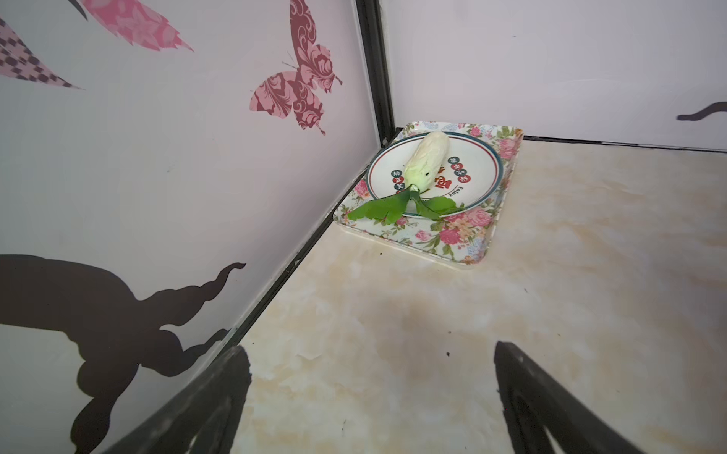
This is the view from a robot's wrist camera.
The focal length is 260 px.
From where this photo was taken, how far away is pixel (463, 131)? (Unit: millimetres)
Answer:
479
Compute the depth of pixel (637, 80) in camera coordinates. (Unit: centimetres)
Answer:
35.7
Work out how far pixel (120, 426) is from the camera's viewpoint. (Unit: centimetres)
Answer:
27.7
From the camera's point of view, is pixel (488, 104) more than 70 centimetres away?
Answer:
no
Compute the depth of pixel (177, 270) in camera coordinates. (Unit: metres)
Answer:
0.294
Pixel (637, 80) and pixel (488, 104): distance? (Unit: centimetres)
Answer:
19.8
